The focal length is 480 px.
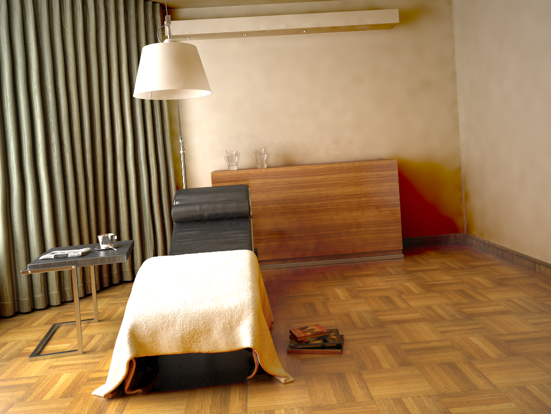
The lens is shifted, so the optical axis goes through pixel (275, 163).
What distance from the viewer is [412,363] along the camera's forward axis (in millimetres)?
2240

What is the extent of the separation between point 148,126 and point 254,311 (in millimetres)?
2536

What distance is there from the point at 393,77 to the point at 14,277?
371 cm

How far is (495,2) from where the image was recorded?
3.93m

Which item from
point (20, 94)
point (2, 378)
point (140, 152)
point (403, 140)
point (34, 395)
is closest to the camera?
point (34, 395)

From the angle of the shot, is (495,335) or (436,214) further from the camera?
(436,214)

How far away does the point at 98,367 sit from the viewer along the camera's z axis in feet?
7.97

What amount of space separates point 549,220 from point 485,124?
1118 mm

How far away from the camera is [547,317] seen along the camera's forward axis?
8.83 feet

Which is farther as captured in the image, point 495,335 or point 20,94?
point 20,94

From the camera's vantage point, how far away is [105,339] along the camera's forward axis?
2809 millimetres

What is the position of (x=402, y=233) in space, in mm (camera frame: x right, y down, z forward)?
(1264, 687, 4740)

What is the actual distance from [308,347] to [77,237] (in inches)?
84.2

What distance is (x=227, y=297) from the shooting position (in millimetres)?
2192

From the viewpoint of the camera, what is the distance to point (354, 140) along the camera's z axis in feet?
15.4

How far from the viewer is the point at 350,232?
14.0 feet

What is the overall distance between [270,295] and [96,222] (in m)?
1.55

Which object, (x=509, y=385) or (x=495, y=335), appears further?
(x=495, y=335)

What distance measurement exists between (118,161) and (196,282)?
208 centimetres

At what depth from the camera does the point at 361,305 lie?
10.2 ft

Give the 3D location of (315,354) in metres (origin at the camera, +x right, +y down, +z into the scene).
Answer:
(0.20, 0.96, 2.41)

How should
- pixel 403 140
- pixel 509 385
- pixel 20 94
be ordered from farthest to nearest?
1. pixel 403 140
2. pixel 20 94
3. pixel 509 385

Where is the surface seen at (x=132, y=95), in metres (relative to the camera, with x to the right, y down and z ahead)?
(-1.26, -0.60, 4.16)
